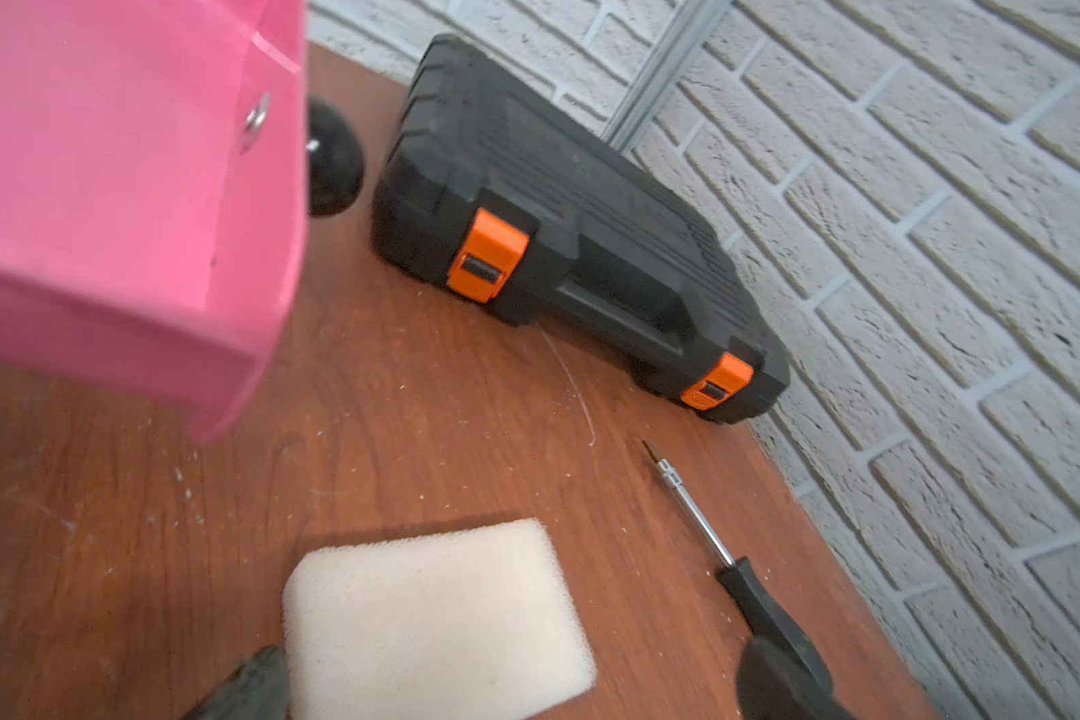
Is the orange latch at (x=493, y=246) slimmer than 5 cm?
Yes

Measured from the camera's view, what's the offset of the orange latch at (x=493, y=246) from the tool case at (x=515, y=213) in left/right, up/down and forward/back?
Left: 1 cm, down: 2 cm and forward: 0 cm

